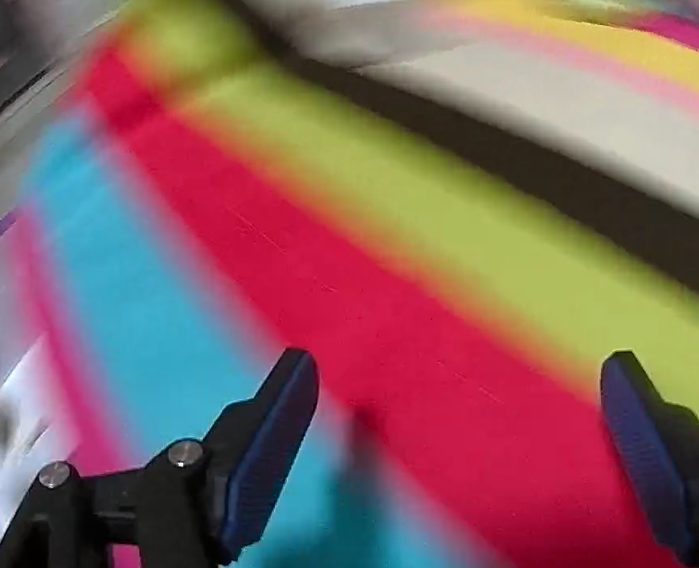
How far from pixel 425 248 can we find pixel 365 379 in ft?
0.18

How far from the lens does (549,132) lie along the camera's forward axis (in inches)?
7.74

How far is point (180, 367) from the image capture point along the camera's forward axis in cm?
18.0

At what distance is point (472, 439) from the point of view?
0.445ft

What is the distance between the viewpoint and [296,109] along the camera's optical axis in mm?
255

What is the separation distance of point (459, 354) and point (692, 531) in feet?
0.32

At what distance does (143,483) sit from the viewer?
3.05 inches

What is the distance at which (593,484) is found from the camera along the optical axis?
117 millimetres

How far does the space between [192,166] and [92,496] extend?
20.0cm

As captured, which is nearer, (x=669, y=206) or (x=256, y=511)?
(x=256, y=511)

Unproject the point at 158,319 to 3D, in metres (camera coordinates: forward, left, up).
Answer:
(0.196, 0.080, -0.016)

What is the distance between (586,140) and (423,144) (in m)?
0.07

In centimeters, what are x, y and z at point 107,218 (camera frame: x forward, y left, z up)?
(24.6, 13.4, 3.1)

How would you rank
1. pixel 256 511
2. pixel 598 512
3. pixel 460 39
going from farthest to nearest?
pixel 460 39, pixel 598 512, pixel 256 511

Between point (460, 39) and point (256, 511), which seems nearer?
point (256, 511)

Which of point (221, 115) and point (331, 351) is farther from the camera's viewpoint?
point (221, 115)

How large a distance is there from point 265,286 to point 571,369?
0.376 ft

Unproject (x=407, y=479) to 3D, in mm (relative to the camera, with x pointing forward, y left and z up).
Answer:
(135, -14, -57)

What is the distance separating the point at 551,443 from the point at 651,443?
5.1 centimetres

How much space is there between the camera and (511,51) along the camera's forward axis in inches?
9.50

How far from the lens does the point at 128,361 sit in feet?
0.62

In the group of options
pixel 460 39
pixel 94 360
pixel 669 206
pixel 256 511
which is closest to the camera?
pixel 256 511

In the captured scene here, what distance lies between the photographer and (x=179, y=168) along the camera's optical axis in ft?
0.83
